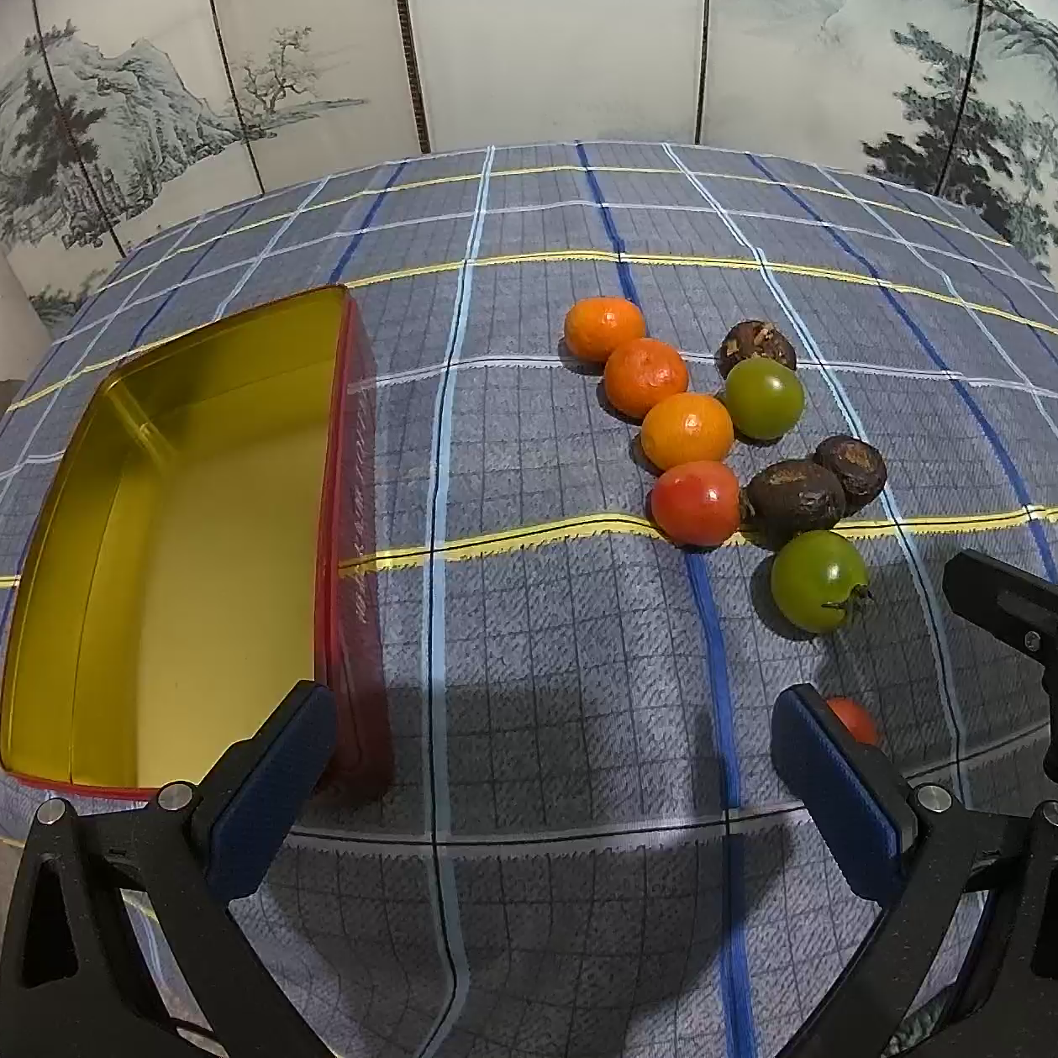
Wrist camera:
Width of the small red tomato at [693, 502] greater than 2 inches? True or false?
false
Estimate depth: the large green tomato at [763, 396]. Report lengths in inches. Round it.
8 inches
